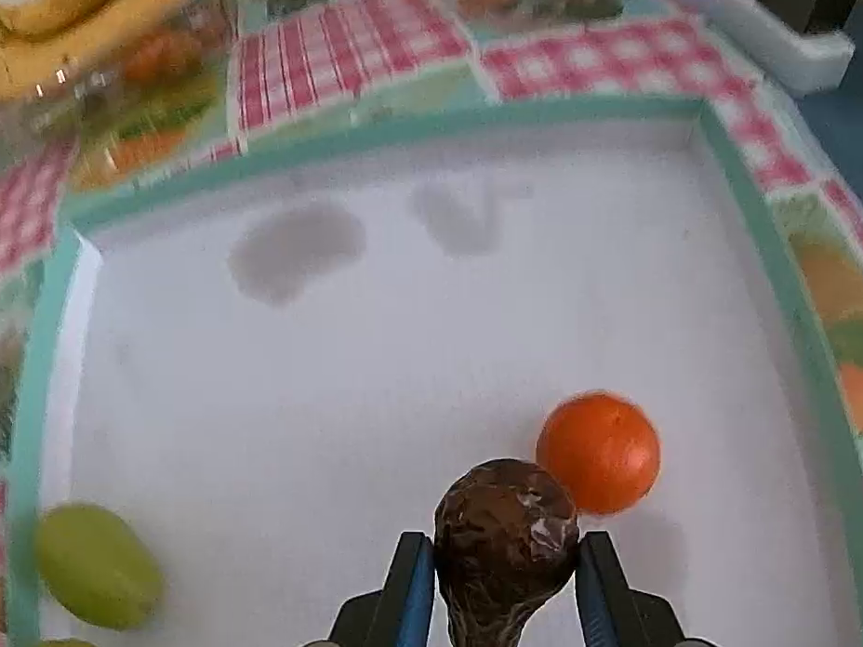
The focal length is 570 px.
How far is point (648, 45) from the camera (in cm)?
24.3
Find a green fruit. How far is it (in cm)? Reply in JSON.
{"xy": [95, 567], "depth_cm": 14.2}
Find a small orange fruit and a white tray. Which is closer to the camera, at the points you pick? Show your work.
Small orange fruit: at (602, 445), depth ≈ 15.4 cm
White tray: at (271, 353), depth ≈ 20.0 cm
Compare the depths: 15.4 < 20.0
Closer to the camera: small orange fruit
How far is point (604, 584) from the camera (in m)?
0.097
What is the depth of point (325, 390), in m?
0.194
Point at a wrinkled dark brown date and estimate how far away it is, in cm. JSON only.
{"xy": [503, 525], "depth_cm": 11.5}
